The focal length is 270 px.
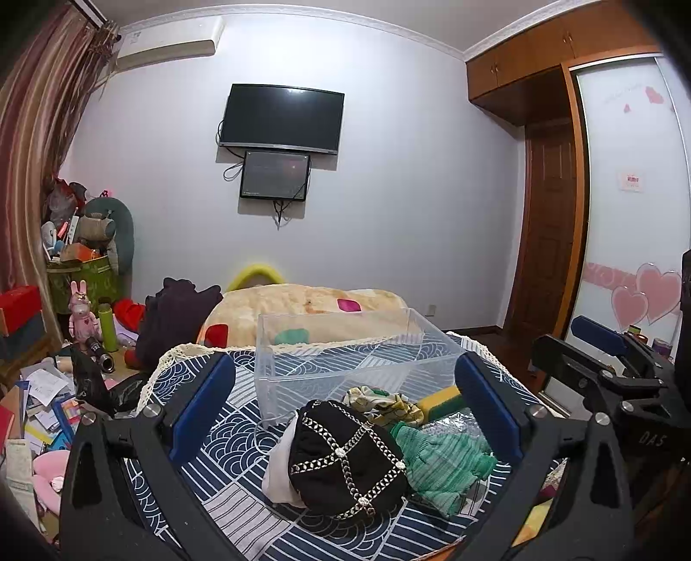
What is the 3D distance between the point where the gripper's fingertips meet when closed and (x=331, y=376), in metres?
0.136

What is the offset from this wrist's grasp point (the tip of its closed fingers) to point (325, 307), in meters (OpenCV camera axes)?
(-0.067, 0.056, 0.734)

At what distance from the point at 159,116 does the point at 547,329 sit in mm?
3238

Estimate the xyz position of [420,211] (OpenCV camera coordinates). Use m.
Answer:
(0.526, -0.478, 1.773)

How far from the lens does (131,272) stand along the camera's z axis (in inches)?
52.67

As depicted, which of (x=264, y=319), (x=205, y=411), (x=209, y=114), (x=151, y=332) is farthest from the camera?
(x=209, y=114)

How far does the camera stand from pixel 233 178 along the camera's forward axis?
1.409m

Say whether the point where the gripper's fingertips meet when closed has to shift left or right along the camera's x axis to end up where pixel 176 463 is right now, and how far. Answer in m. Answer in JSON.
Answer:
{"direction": "left", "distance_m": 0.053}

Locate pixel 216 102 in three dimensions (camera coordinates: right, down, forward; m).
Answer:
(-0.808, -1.109, 1.242)

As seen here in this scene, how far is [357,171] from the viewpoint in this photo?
1596 millimetres

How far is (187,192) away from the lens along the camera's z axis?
4.416ft

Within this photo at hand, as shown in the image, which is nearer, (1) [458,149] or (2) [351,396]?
(2) [351,396]

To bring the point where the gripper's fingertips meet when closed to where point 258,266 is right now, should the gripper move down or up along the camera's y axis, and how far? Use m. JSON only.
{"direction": "up", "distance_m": 0.116}

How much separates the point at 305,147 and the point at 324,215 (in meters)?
0.441

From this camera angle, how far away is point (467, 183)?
5.971 ft

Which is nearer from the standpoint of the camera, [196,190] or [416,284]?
[196,190]

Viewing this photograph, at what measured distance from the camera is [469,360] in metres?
0.101

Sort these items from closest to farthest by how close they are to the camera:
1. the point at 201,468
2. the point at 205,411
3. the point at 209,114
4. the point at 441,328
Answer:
the point at 205,411, the point at 201,468, the point at 209,114, the point at 441,328

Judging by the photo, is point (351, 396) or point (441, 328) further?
point (441, 328)

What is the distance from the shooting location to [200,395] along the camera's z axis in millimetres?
78

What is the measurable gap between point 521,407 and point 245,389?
1.095 ft

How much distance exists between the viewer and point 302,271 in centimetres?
166.3

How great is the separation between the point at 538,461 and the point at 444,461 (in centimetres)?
16.9

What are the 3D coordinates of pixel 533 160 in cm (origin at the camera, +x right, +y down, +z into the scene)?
(169.5, -107.6, 177.8)

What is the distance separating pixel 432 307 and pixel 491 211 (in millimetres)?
970

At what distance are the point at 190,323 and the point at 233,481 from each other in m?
0.614

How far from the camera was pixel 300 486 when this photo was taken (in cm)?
13.8
